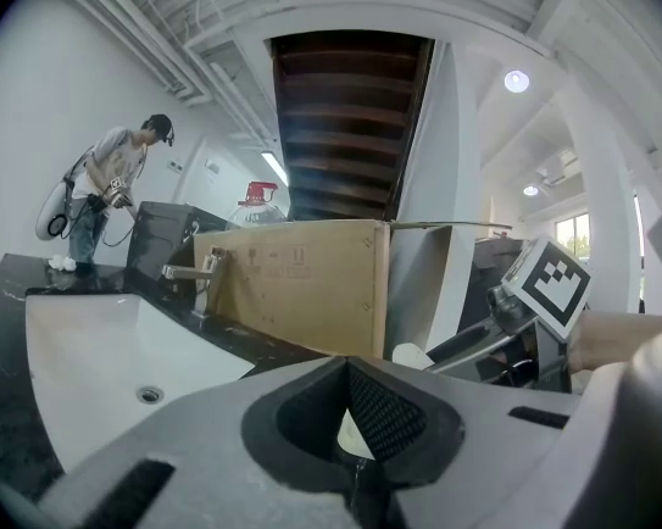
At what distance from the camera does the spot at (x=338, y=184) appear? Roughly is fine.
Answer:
81in.
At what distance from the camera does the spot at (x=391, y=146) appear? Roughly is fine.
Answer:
59in.
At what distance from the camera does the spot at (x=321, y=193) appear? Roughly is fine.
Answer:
86in.
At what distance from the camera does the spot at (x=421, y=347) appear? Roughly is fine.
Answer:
22in.
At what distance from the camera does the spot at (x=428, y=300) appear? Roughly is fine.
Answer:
24in.
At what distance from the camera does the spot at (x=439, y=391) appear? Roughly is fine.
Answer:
2in.
